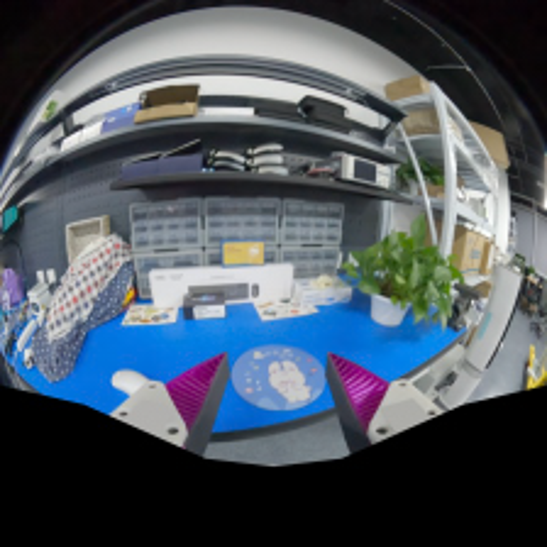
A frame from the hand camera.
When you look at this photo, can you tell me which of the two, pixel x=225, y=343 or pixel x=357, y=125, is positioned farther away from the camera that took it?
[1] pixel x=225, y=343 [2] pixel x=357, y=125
2
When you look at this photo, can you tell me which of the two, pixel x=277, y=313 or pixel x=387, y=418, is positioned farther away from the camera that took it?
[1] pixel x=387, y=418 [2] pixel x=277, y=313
2
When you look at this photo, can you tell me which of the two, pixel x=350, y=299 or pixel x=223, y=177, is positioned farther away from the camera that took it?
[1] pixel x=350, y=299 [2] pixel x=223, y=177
1
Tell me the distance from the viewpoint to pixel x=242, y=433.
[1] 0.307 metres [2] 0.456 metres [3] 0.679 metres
1
